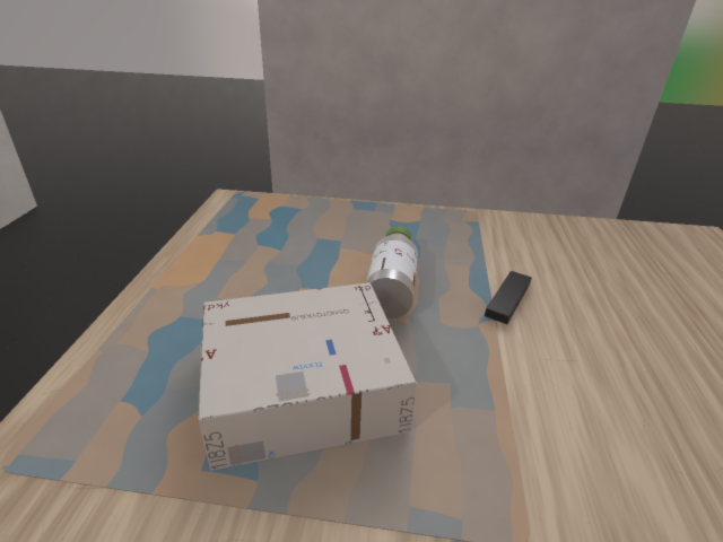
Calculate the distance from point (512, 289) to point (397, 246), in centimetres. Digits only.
12.5
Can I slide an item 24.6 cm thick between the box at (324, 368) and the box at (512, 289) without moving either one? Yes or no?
no
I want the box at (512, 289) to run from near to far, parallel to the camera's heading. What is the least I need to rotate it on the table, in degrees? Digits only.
30
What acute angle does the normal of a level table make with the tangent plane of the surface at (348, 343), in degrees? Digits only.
90
